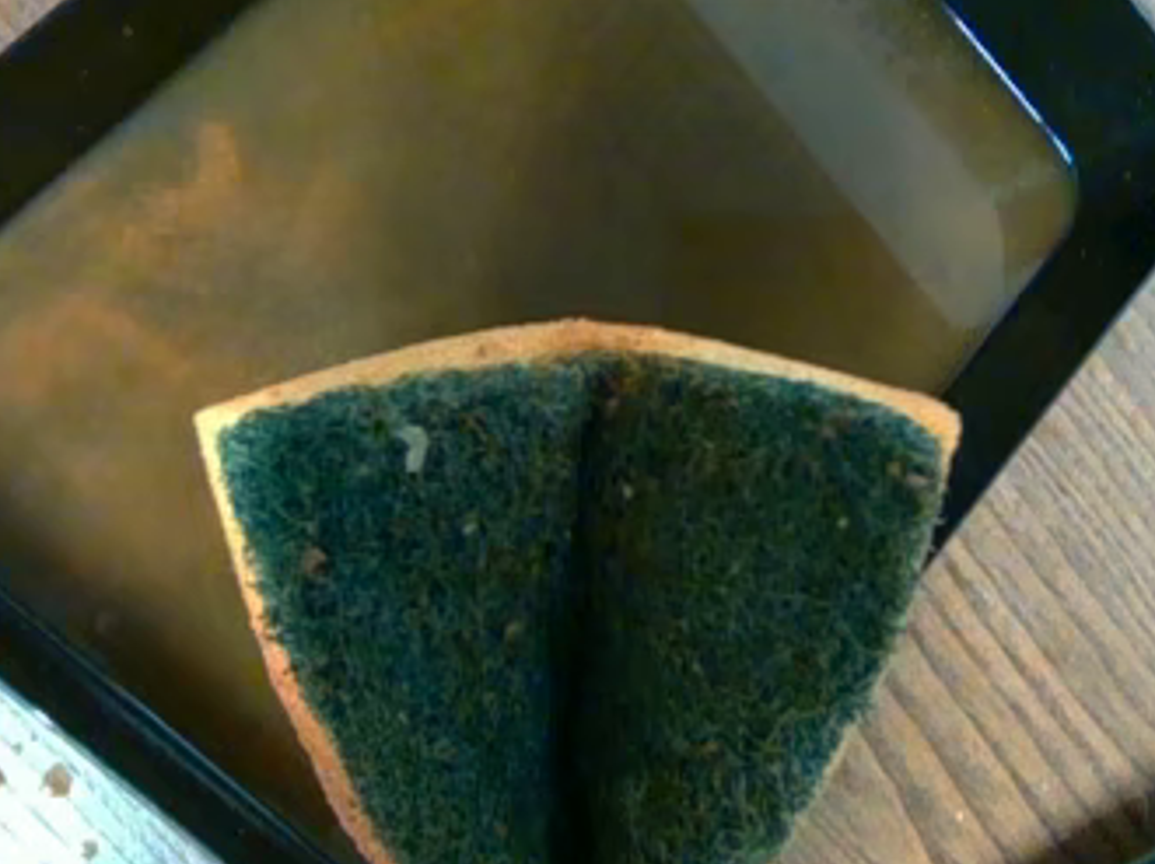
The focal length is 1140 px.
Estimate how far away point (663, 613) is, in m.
0.078
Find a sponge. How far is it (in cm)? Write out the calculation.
Pixel: (582, 519)
Edge pixels: (312, 756), (915, 575)
Size in the image = √((915 - 312)² + (756 - 575)²) = 630 px
Physical size ≈ 4.2 cm
Depth = focal length × physical size / size in the image = 1140 × 4.2 / 630 = 7.6 cm
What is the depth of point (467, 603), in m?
0.076
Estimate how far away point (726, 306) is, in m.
0.266
